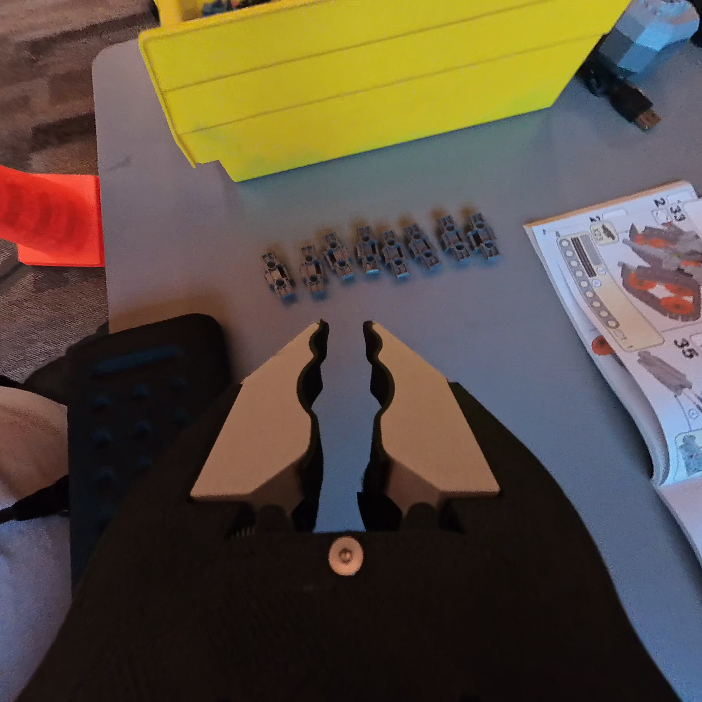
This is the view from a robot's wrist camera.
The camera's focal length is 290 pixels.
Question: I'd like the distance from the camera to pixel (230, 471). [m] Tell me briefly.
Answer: The camera is separated from pixel (230, 471) by 0.068m.

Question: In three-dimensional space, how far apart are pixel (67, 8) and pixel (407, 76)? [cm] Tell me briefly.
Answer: Pixel (407, 76) lies at a distance from pixel (67, 8) of about 220.6cm.

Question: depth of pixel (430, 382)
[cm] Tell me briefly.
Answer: The distance between the lens and pixel (430, 382) is 9.5cm.

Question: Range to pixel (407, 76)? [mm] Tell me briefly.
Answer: The camera is separated from pixel (407, 76) by 185mm.

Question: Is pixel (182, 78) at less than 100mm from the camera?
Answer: no

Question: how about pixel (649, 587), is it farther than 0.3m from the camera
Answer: no

